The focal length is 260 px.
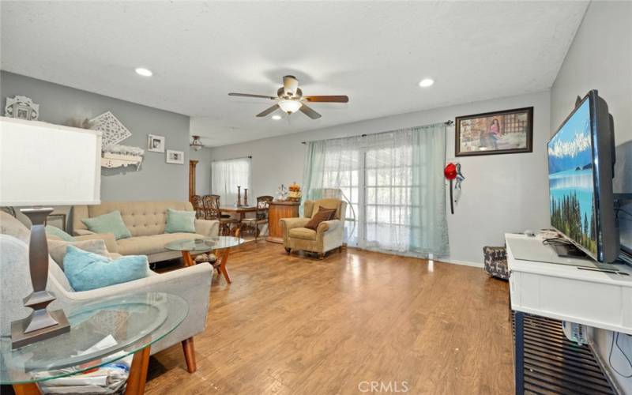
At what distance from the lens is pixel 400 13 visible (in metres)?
1.95

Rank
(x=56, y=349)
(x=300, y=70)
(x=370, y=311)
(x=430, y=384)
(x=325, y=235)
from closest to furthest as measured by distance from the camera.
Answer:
(x=56, y=349)
(x=430, y=384)
(x=370, y=311)
(x=300, y=70)
(x=325, y=235)

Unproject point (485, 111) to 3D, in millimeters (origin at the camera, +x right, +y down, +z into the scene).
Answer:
(2447, -1238, 3734)

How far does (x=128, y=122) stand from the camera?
3.98 m

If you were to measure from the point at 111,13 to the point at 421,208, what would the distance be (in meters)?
4.29

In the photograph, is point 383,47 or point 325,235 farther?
point 325,235

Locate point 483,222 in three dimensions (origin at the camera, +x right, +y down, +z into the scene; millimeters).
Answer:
(2451, 363, 3775)

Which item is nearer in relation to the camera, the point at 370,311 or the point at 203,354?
the point at 203,354

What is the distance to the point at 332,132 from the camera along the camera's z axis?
211 inches

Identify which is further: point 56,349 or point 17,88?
point 17,88

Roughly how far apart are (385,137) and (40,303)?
4.59 metres

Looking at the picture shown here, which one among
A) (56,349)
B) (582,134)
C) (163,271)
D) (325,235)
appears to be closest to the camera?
(56,349)

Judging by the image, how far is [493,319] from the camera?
2201 mm

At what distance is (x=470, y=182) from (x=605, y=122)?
298cm

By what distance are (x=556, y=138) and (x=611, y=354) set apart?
1338 mm

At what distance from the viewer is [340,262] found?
403 cm

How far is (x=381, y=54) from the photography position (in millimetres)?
2523

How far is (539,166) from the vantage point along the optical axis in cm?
339

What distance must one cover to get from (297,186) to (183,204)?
2.22 metres

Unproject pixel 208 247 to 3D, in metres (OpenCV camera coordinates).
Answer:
(-1.18, 0.55, 2.83)

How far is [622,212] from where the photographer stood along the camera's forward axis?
134cm

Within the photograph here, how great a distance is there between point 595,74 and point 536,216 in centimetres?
221

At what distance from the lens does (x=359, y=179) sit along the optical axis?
4965 mm
